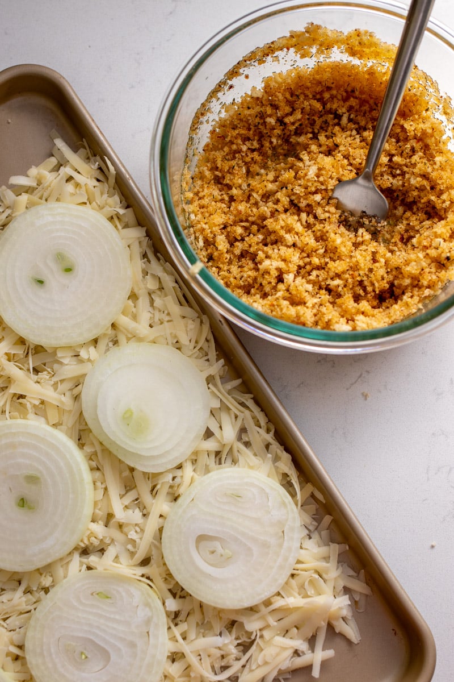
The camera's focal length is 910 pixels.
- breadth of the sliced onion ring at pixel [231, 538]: 7.7cm
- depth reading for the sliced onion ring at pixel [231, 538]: 50.5cm
